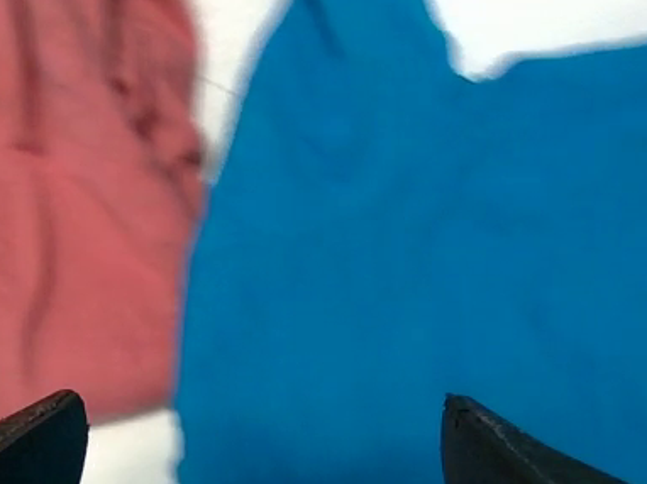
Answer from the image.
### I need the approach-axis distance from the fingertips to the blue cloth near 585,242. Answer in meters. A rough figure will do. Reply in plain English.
Along the gripper's pointing direction, the blue cloth near 585,242 lies ahead of the fingertips by 0.10 m.

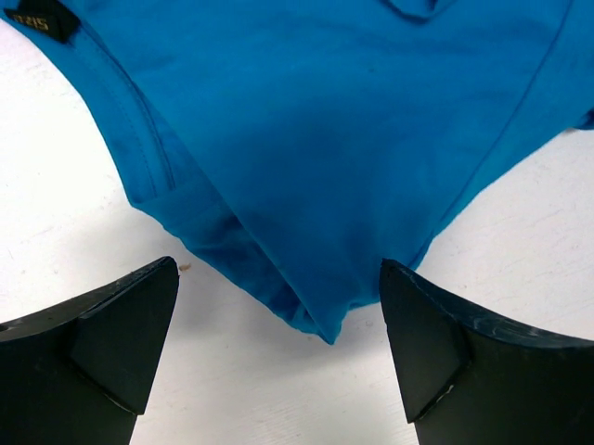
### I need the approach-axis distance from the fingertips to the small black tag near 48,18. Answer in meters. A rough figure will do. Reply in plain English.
Along the gripper's pointing direction, the small black tag near 48,18 lies ahead of the fingertips by 0.05 m.

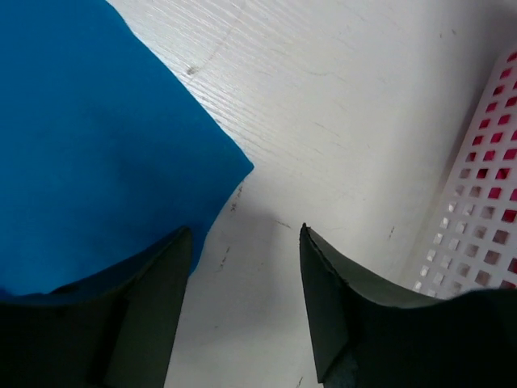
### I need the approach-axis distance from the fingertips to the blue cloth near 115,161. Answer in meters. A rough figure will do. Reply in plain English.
Along the gripper's pointing direction, the blue cloth near 115,161 lies ahead of the fingertips by 0.03 m.

